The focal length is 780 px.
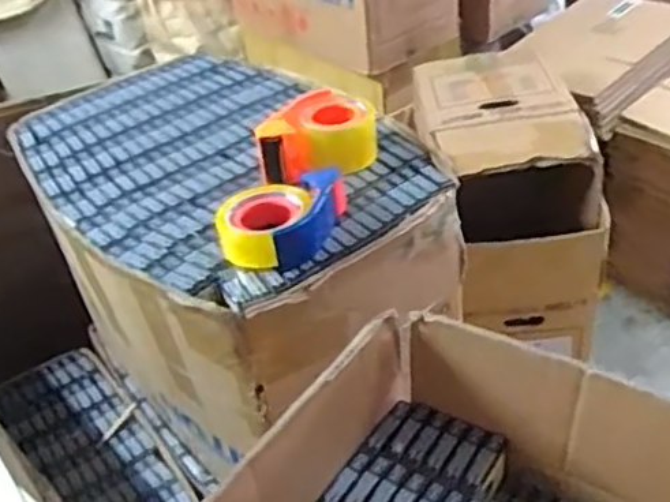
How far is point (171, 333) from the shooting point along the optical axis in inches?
35.55

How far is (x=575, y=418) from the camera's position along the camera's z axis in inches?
26.94

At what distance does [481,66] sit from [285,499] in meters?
1.412

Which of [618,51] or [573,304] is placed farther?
[618,51]

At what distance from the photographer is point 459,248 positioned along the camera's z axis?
0.978 m

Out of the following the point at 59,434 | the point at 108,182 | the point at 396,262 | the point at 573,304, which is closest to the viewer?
the point at 396,262

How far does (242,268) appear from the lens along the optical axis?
83.1 cm

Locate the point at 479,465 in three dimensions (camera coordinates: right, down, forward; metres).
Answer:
(0.141, 0.209, 0.752)

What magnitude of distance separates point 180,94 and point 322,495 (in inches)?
27.77

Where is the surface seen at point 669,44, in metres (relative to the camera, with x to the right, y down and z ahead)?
(0.955, -0.591, 2.194)

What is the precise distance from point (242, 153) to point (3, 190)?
18.98 inches

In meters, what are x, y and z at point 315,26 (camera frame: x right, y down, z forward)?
(-0.051, -0.597, 2.063)

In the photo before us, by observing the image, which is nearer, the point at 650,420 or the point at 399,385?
the point at 650,420

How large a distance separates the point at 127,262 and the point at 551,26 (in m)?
1.861

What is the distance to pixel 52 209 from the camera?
982 mm

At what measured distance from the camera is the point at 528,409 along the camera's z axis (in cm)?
70.6

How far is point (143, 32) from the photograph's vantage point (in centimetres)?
276.7

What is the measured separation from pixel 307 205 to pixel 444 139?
85.4cm

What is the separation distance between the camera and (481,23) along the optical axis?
2.254 meters

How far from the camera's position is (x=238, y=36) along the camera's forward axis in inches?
107.15

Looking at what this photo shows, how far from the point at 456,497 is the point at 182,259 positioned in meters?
0.389

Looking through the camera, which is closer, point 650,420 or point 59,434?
point 650,420

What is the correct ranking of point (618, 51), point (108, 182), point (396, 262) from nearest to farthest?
1. point (396, 262)
2. point (108, 182)
3. point (618, 51)
